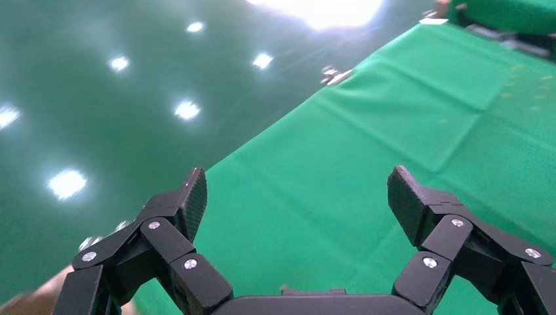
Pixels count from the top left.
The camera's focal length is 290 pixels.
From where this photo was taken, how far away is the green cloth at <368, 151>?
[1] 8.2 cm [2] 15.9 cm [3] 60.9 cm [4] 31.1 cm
3
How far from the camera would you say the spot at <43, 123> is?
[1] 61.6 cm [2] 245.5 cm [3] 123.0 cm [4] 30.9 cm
1
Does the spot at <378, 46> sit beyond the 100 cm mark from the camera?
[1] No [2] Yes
1
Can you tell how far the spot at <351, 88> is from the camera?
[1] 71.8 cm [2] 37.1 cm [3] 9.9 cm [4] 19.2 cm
1
